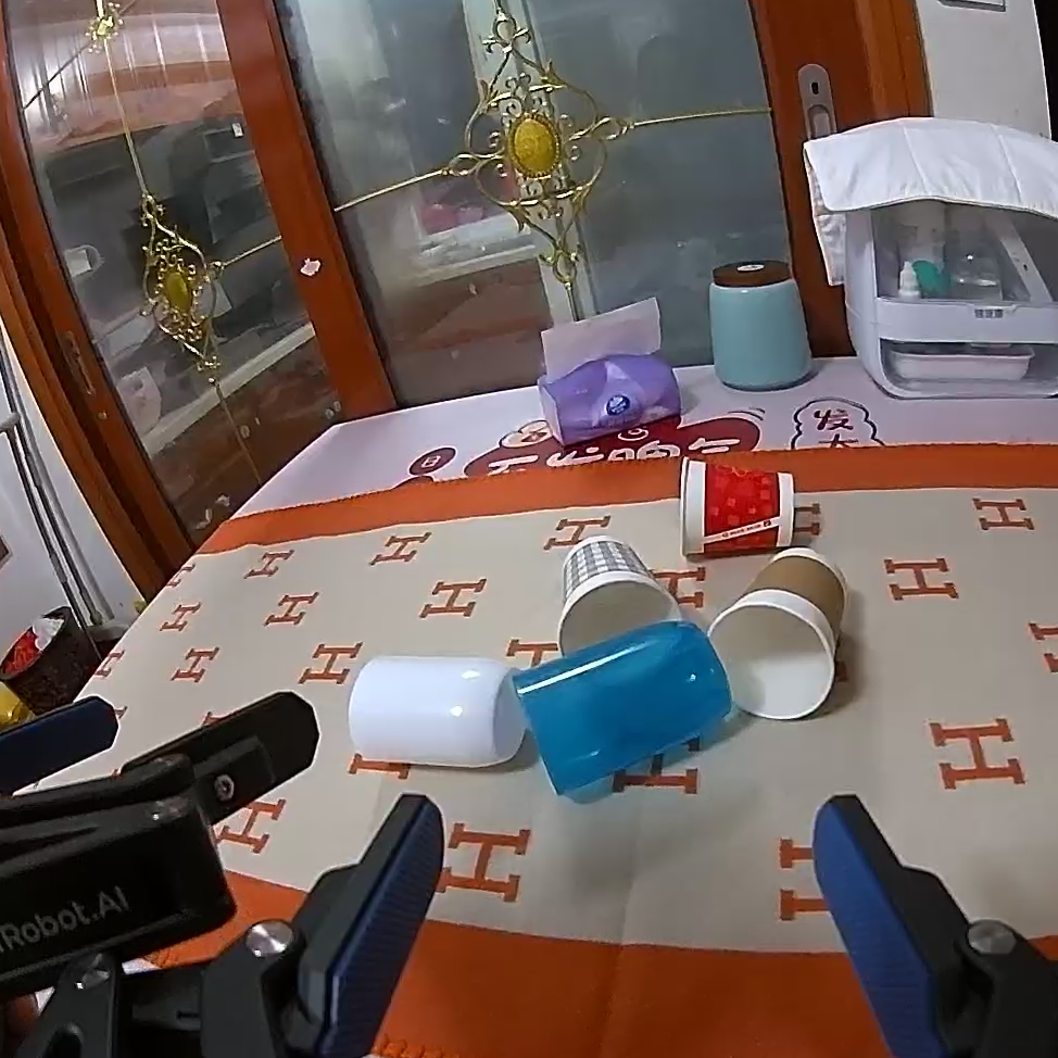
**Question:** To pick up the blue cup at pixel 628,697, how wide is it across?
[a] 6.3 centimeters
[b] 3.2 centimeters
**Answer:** [a]

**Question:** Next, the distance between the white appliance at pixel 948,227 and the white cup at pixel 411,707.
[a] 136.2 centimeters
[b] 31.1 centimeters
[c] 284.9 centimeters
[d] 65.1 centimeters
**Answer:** [d]

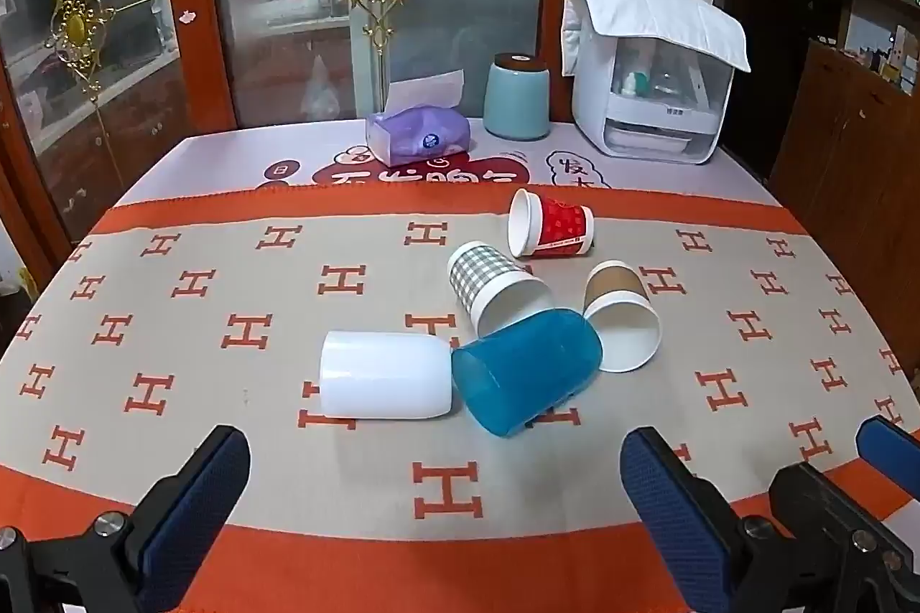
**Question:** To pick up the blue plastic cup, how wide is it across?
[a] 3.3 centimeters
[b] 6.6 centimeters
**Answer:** [b]

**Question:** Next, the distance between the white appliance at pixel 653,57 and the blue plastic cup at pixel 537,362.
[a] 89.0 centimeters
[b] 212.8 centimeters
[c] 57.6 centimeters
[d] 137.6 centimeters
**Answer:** [c]

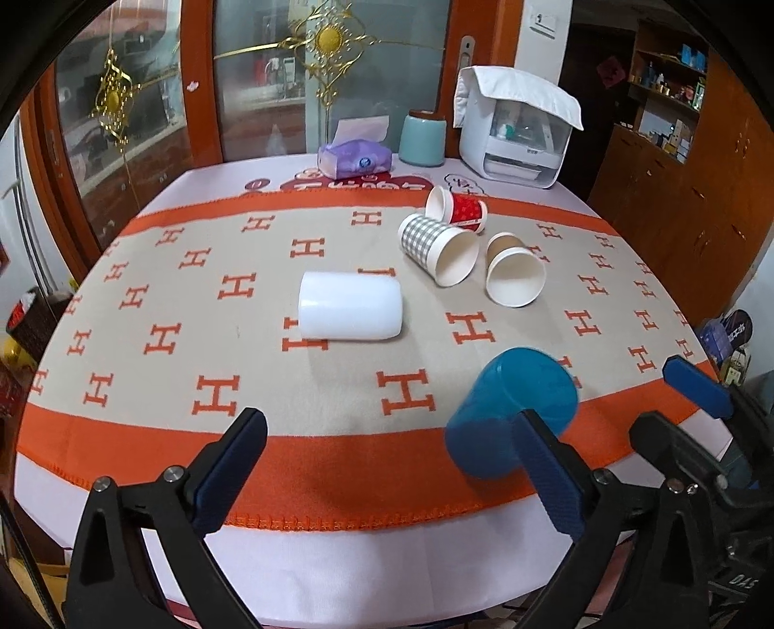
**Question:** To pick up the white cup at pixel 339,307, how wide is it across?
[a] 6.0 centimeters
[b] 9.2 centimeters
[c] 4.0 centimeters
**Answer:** [a]

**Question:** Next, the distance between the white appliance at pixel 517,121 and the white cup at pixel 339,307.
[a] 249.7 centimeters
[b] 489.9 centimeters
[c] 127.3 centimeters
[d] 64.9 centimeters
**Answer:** [d]

